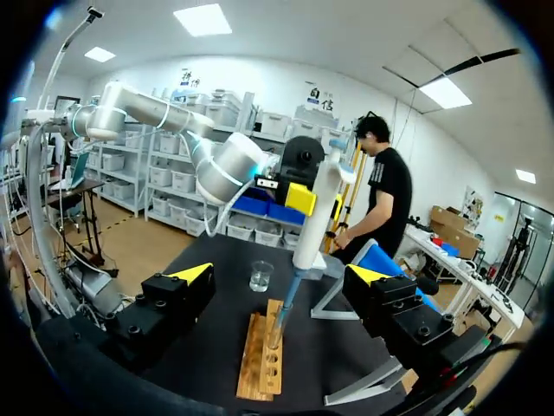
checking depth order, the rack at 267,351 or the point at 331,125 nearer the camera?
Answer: The rack at 267,351.
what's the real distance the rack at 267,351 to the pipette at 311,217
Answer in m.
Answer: 0.27 m.
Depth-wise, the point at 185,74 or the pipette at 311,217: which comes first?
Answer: The pipette at 311,217.
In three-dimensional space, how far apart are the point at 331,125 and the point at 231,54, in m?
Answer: 1.87 m.
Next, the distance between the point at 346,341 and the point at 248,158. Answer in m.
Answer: 0.54 m.
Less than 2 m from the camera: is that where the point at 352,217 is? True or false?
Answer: False.
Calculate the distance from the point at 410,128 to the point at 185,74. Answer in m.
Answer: 3.69 m.
